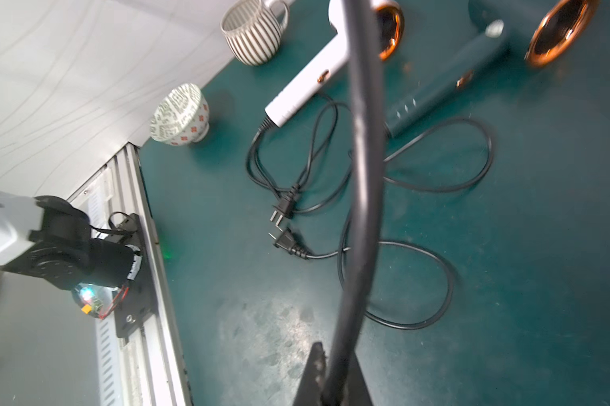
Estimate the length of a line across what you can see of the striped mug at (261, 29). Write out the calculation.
Physical span: about 11.3 cm
Opposite edges: (237, 2), (278, 48)
Span in pixels = sqrt((278 - 237)^2 + (48 - 2)^2) = 62 px
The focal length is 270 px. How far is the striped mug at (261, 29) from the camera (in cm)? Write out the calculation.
Depth = focal length * physical span / span in pixels = 270 * 11.3 / 62 = 49.2 cm
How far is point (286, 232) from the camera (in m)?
0.351
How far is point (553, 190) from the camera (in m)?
0.266
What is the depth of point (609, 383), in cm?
20.3
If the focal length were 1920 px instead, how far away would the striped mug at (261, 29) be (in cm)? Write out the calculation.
Depth = focal length * physical span / span in pixels = 1920 * 11.3 / 62 = 349.9 cm
